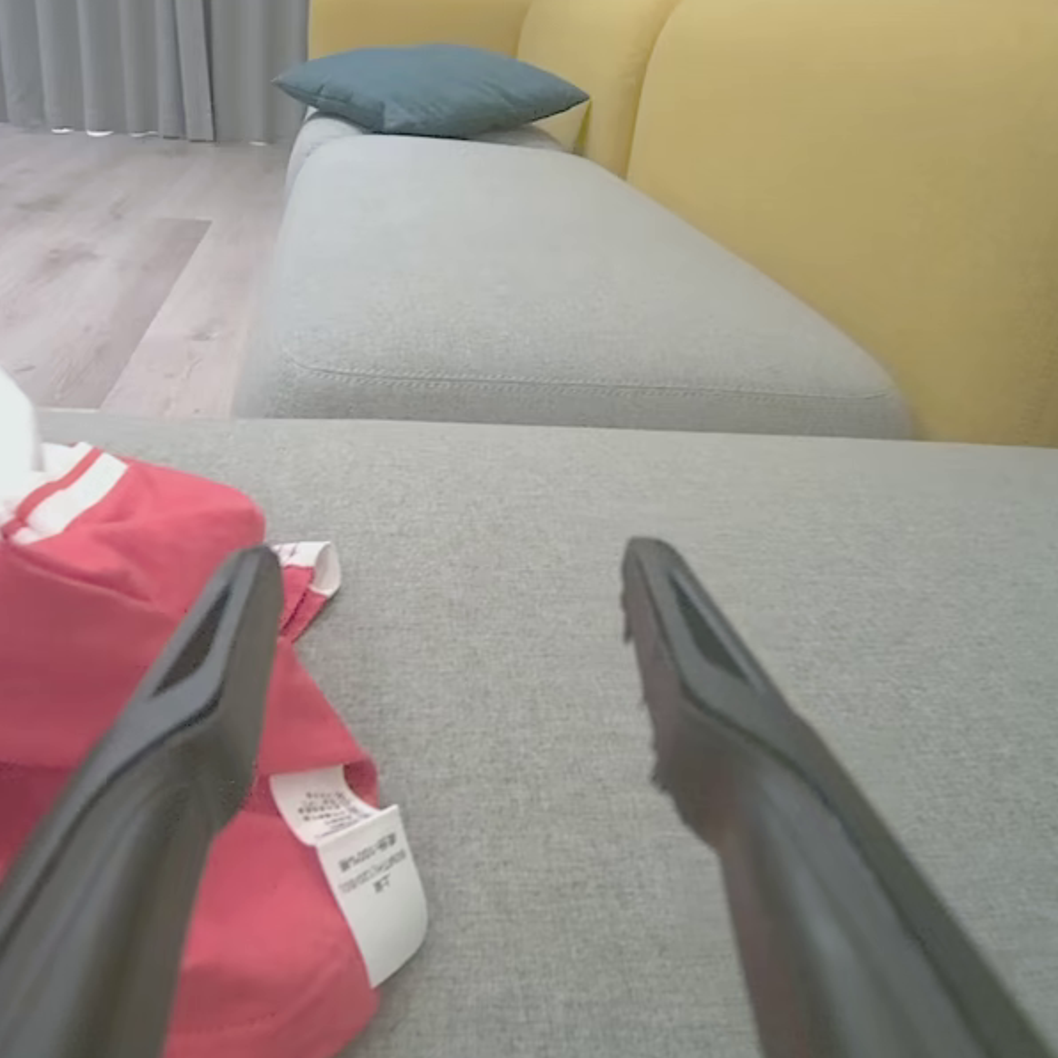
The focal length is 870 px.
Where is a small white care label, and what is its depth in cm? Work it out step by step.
Pixel: (350, 865)
Endpoints: (318, 771), (415, 952)
Apparent size = √((415 − 318)² + (952 − 771)²) = 205 px
True size ≈ 5.1 cm
Distance from the camera = focal length × true size / apparent size = 870 × 5.1 / 205 = 21.6 cm
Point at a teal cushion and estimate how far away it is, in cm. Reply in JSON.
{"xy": [430, 89], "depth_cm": 162.4}
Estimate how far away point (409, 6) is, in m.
2.599
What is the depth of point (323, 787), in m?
0.232
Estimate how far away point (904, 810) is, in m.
0.258
